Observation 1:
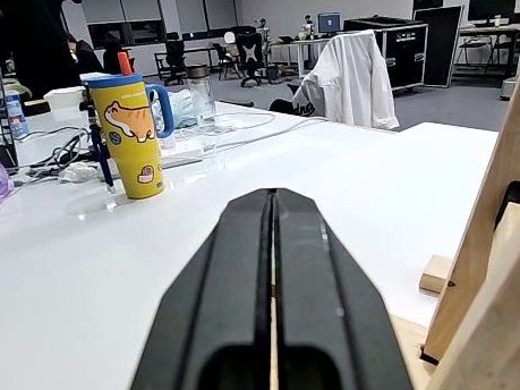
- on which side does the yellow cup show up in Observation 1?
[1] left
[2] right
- [1] left
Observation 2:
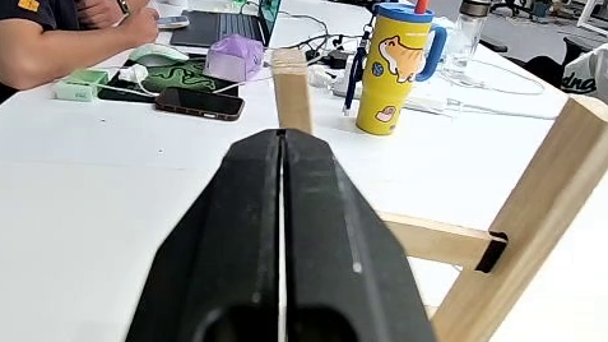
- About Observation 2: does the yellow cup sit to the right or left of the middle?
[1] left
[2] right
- [2] right
